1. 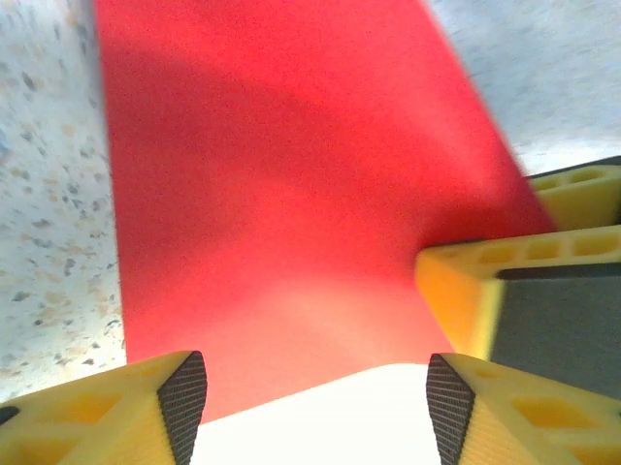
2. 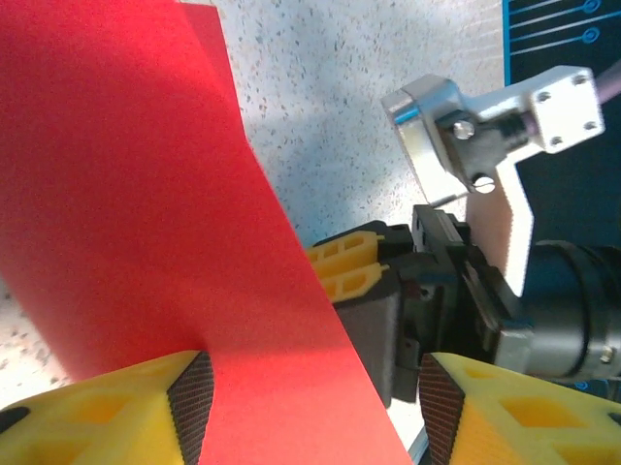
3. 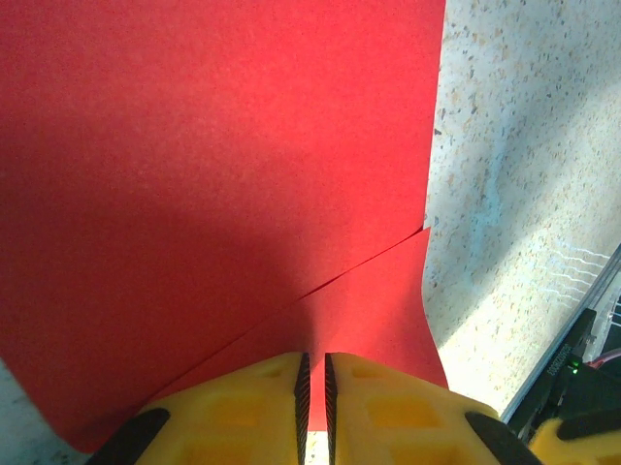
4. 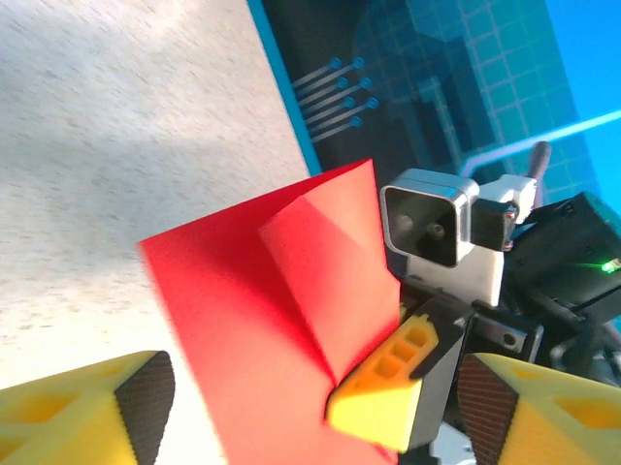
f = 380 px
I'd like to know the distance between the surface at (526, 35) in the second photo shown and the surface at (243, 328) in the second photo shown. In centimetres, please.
64.0 cm
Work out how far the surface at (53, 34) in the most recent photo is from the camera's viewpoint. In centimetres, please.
32.9 cm
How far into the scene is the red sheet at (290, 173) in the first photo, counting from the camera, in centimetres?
13.3 cm
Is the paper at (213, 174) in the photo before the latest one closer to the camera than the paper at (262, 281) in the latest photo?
yes
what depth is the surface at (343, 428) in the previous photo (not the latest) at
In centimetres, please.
5.9 cm
